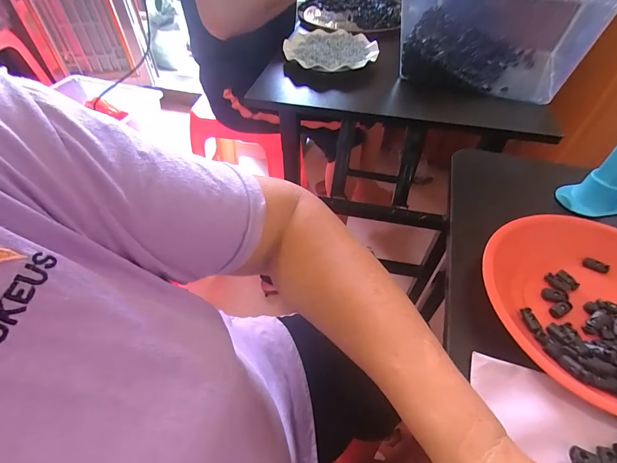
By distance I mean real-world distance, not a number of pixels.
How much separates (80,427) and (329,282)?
0.164 m

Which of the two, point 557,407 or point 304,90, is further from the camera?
point 304,90

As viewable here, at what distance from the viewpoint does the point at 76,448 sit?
0.143 meters

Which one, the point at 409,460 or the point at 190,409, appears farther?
the point at 409,460

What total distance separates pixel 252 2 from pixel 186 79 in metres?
1.825

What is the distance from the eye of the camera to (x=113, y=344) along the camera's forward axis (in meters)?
0.162

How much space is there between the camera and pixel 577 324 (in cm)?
28.5

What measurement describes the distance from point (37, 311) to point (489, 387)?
292mm

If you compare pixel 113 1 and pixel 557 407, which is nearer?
pixel 557 407

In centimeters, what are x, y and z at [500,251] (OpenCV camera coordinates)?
(18.6, 2.0, 31.8)

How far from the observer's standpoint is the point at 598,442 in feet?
0.739

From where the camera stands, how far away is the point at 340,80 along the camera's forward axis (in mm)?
604

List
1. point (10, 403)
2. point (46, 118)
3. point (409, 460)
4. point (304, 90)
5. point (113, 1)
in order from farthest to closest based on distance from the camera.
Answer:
point (113, 1) > point (409, 460) > point (304, 90) > point (46, 118) > point (10, 403)

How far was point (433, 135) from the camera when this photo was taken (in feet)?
1.841

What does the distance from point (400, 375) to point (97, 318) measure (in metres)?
0.173

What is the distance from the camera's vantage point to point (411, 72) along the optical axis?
24.19 inches

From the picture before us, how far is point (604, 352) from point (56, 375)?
0.360 metres

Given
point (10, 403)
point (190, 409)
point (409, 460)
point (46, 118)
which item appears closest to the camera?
point (10, 403)

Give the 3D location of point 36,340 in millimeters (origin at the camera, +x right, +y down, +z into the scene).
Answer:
(-115, 46, 139)

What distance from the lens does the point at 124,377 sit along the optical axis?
16.3 cm

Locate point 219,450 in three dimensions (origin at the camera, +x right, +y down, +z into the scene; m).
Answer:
(-0.055, 0.135, 0.202)

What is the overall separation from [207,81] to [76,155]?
842 mm

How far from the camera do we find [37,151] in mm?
154
